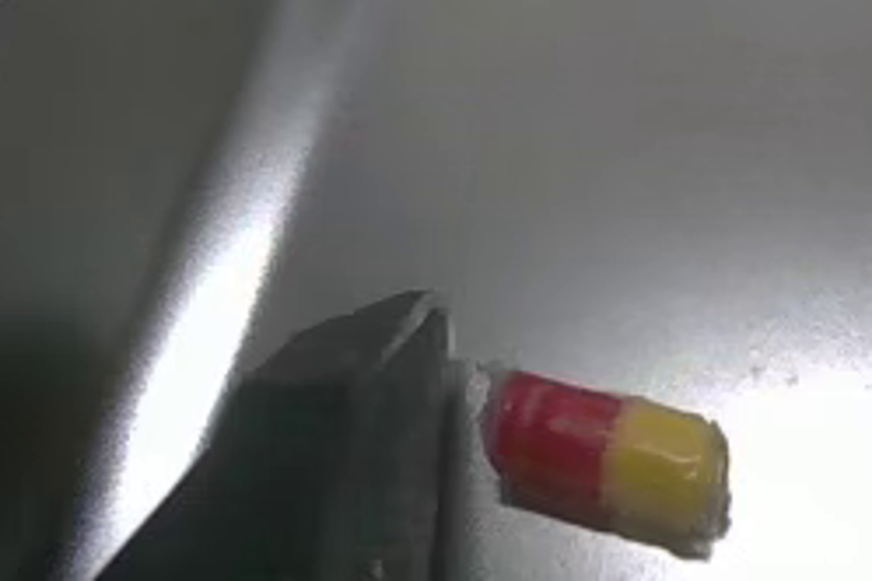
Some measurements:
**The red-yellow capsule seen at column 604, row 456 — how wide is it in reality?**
Maybe 1.0cm.

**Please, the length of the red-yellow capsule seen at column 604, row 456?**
That's around 1.9cm.

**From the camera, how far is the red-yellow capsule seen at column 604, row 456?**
Roughly 10.1cm.

